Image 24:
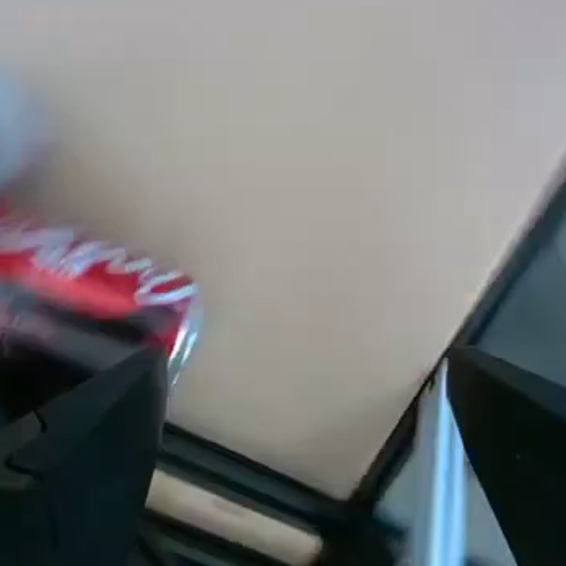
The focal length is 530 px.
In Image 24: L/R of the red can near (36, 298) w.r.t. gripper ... left
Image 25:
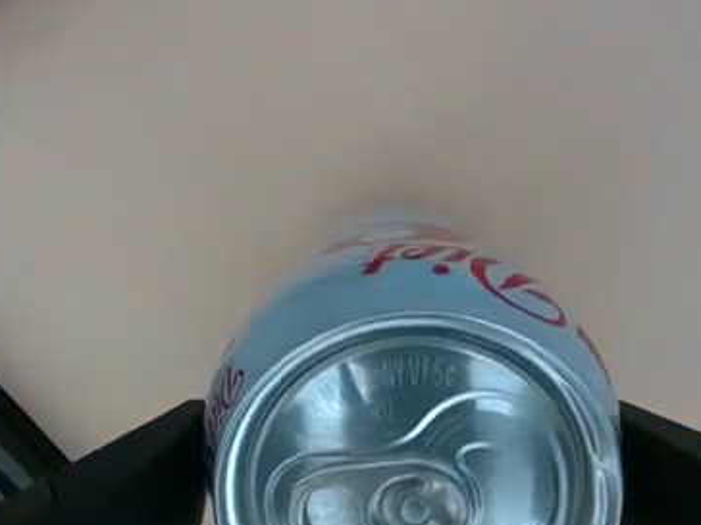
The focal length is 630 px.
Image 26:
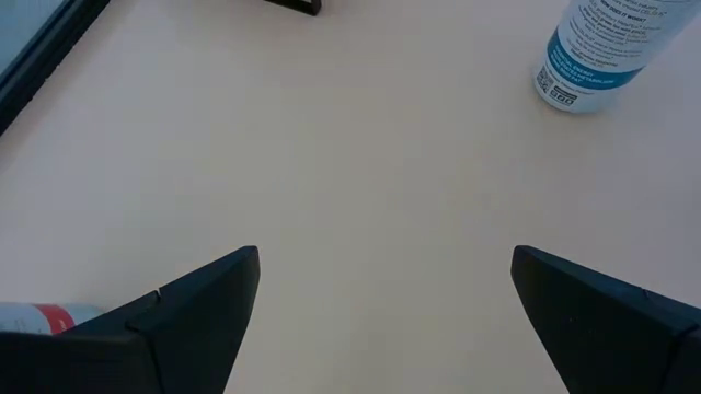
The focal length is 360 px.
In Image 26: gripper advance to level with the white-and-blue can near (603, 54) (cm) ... 11.2
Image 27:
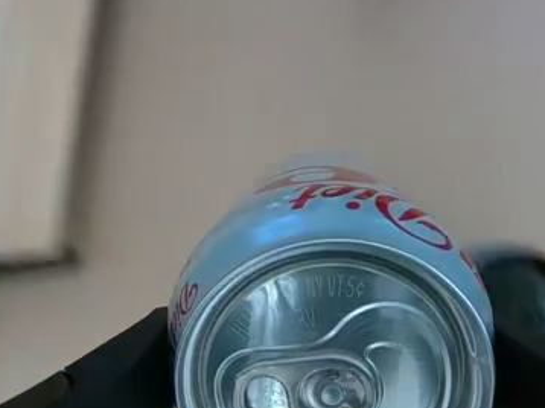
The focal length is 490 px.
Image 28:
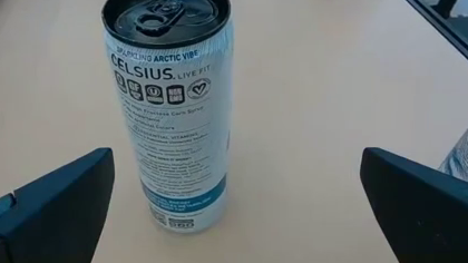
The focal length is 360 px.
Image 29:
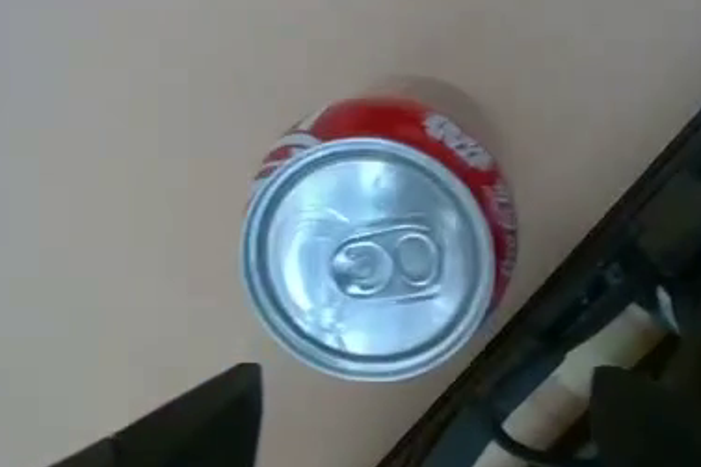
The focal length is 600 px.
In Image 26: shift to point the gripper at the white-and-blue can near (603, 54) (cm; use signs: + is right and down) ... 12.6, -6.5
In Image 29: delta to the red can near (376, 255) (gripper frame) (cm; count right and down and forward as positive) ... -1.1, -1.6, 2.9
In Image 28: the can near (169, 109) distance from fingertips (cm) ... 5.2
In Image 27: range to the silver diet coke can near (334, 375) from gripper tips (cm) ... 3.3
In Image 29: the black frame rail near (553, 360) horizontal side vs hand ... right
